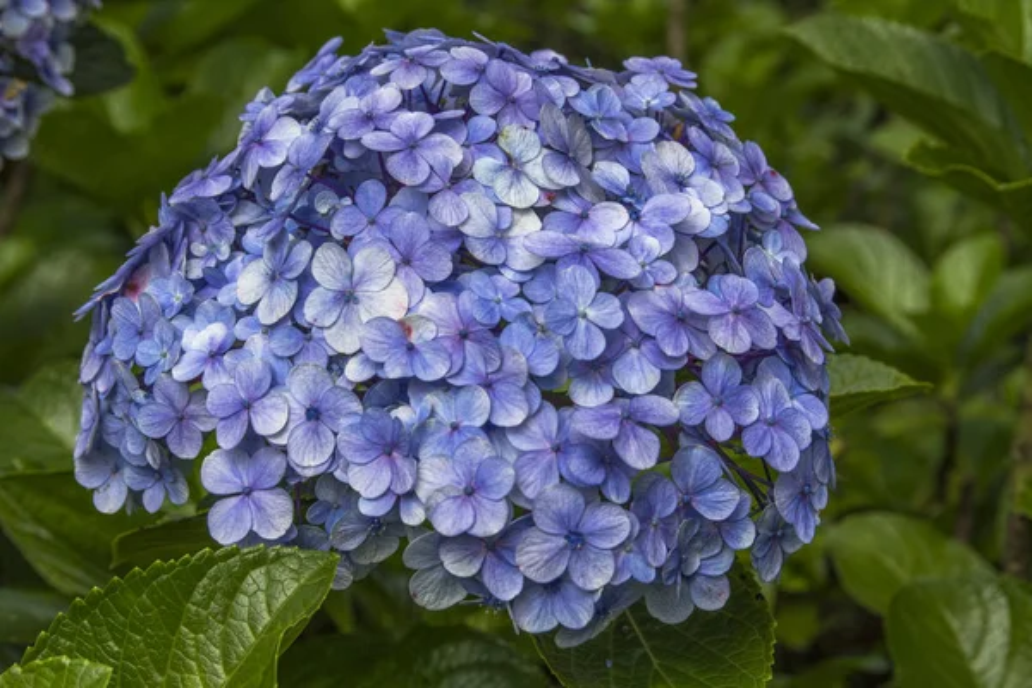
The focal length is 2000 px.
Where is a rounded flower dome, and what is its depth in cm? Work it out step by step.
Position in the image: (479, 336)
Edges: (86, 305), (824, 367)
Size in the image = √((824 - 86)² + (367 - 305)²) = 741 px
Physical size ≈ 19.0 cm
Depth = focal length × physical size / size in the image = 2000 × 19.0 / 741 = 51.3 cm
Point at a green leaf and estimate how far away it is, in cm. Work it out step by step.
Position in the image: (922, 83)
Edges: (812, 18), (1022, 147)
Size in the image = √((1022 - 812)² + (147 - 18)²) = 246 px
Physical size ≈ 8.5 cm
Depth = focal length × physical size / size in the image = 2000 × 8.5 / 246 = 69.1 cm
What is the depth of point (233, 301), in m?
0.521
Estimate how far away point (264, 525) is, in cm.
50.8
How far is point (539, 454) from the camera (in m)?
0.494
